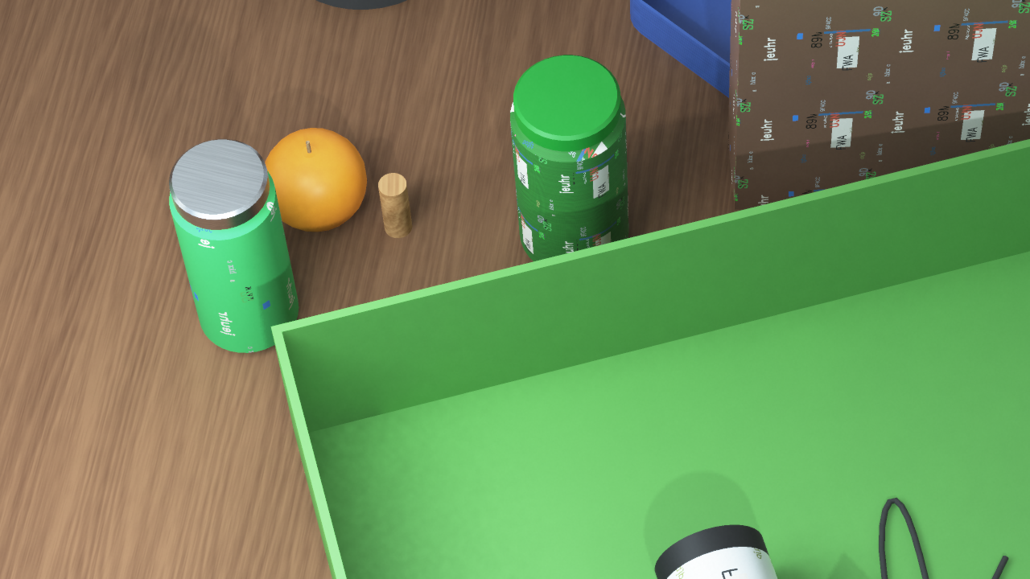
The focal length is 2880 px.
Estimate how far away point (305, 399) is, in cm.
173.5
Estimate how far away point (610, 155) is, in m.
1.73
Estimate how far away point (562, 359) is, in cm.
177.5
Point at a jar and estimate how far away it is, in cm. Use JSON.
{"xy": [232, 244], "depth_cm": 169.8}
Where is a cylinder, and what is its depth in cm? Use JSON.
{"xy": [395, 205], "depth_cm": 181.6}
